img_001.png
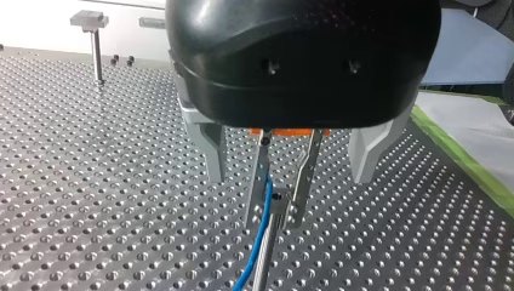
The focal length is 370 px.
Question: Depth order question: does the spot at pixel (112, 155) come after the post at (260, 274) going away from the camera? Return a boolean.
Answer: true

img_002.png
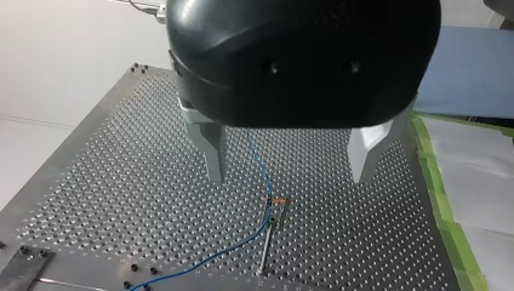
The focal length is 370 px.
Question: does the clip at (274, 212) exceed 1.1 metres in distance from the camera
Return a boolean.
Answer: false

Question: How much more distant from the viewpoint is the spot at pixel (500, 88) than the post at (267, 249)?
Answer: 0.57 metres

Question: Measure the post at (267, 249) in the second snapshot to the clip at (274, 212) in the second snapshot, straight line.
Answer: 0.13 metres

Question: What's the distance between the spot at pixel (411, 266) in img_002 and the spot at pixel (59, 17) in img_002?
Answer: 1.61 metres

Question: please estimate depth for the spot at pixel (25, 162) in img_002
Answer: 1.70 metres

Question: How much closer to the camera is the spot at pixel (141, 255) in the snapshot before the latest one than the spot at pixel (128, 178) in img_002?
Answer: 0.41 metres

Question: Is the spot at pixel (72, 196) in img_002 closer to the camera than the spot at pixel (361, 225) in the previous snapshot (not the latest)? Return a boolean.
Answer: false

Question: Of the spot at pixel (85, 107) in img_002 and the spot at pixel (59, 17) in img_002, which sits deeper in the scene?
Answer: the spot at pixel (85, 107) in img_002

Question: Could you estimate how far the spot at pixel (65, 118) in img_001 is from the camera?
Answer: 0.50 metres

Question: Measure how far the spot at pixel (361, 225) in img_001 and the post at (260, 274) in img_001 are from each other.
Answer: 0.20 metres

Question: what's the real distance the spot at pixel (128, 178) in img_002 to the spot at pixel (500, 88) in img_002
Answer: 1.12 metres

